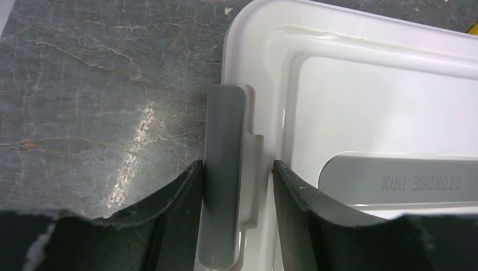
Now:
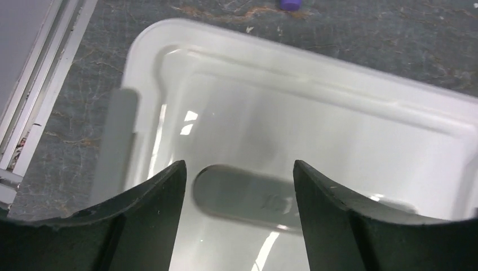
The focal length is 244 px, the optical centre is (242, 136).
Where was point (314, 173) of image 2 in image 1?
on the gripper
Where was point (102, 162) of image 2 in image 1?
[52, 168]
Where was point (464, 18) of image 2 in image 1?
[435, 11]
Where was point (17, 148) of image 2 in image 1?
out of view
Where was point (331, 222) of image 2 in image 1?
on the gripper
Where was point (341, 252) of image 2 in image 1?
on the gripper
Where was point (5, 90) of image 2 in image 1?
out of view
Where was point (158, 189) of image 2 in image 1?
on the gripper
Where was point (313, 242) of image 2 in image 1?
on the gripper
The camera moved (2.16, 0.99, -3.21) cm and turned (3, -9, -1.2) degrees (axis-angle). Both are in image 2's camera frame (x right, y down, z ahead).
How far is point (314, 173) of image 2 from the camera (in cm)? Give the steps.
In image 1: it moves with the camera, so can't triangulate
Estimated depth ≈ 11.7 cm
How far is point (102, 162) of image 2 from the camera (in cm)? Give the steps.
In image 1: (52, 168)
Lens distortion: small
With the camera's turn undone = (52, 168) rotated by (-3, 9, 1.2) degrees = (106, 174)
Parallax in y = 174 - 162 = 12 px
Pixels from centre = 174 - 136 = 38 px
Depth = (focal length · move down - pixels from centre · move ahead) / parallax = (244 · 0.99 - 38 · (-3.21)) / 12 = (241.56 - (-121.98)) / 12 = 363.54 / 12 = 30.3 cm
